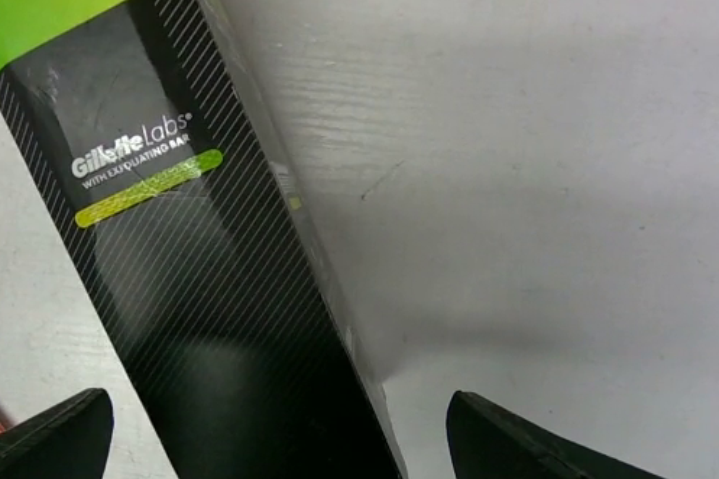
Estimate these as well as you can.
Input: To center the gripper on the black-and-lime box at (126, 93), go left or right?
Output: Should be left.
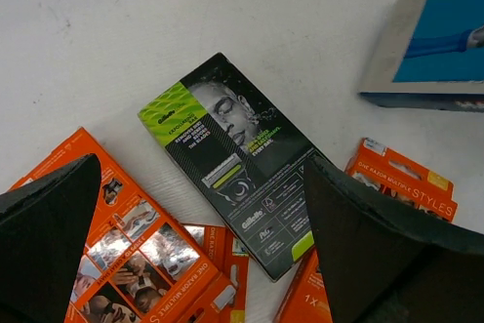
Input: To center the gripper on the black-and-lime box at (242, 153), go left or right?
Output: Should be right.
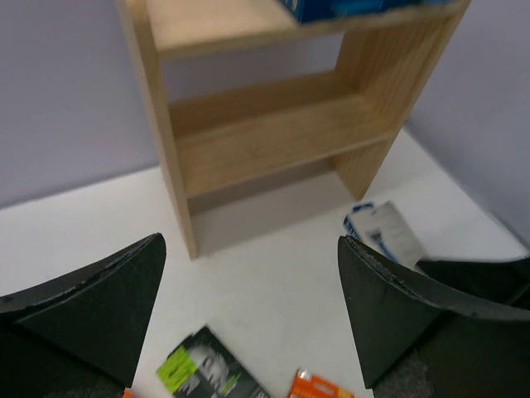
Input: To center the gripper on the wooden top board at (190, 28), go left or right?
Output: Should be left.
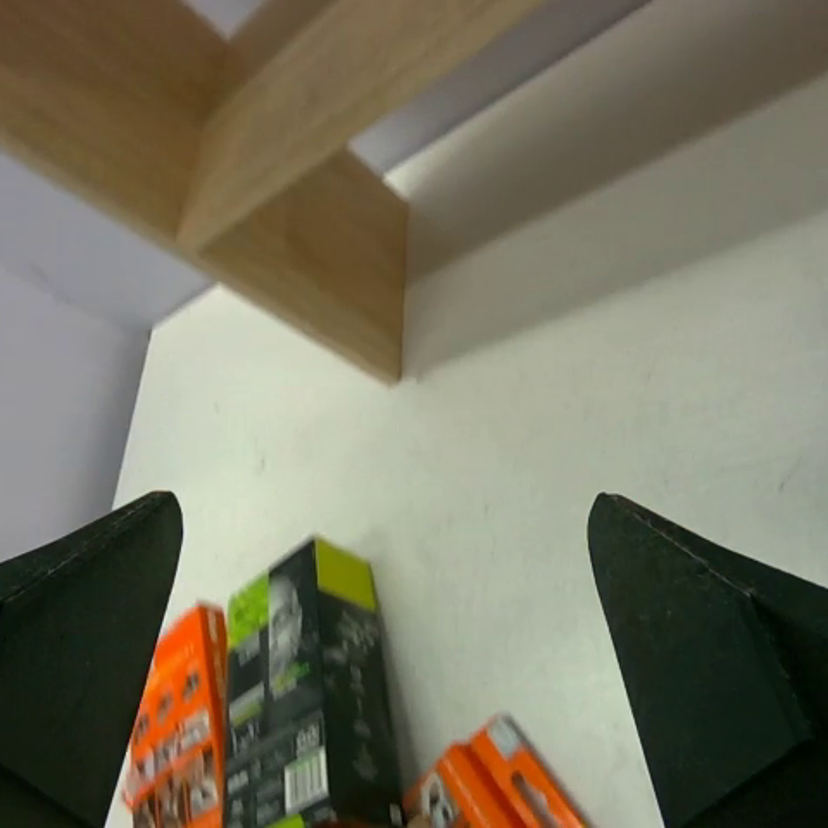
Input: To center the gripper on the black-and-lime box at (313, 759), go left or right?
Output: Should be left.
